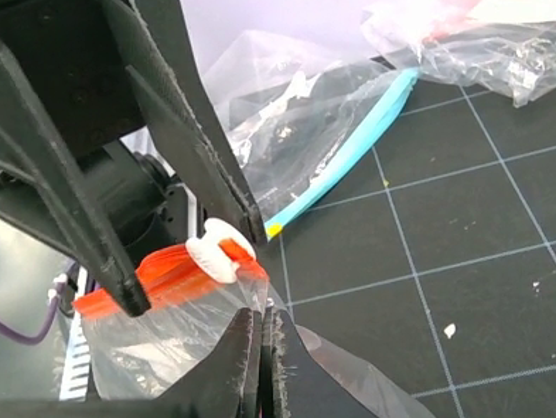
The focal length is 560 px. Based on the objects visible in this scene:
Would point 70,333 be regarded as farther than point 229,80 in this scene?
No

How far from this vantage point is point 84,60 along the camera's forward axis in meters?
0.174

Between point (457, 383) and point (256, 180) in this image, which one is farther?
point (256, 180)

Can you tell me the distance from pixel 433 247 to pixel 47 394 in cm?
36.0

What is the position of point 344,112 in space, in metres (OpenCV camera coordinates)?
(0.065, -0.094, 0.558)

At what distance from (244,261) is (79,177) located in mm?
44

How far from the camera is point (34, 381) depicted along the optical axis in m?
0.485

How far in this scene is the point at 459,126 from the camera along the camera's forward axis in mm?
564

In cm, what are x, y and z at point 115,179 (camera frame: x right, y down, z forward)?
(-12.6, -2.2, 43.1)

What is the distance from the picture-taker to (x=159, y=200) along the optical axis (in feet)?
1.473

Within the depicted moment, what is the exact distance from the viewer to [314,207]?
543 millimetres

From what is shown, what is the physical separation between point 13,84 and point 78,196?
29 millimetres

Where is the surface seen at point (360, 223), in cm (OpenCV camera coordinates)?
(7.5, 1.4, 51.4)

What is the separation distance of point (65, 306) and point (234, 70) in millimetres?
320

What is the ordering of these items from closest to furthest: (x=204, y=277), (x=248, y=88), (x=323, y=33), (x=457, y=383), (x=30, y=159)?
1. (x=30, y=159)
2. (x=204, y=277)
3. (x=457, y=383)
4. (x=248, y=88)
5. (x=323, y=33)

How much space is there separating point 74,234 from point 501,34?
0.560 metres

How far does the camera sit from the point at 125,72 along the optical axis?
0.595 ft

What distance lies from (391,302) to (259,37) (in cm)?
37.3

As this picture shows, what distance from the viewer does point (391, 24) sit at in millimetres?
637

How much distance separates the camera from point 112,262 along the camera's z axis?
0.418 feet

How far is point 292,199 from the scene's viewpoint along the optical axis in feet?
1.725

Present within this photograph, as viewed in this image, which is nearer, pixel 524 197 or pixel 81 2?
pixel 81 2

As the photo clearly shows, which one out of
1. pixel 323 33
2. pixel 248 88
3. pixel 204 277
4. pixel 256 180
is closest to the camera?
pixel 204 277
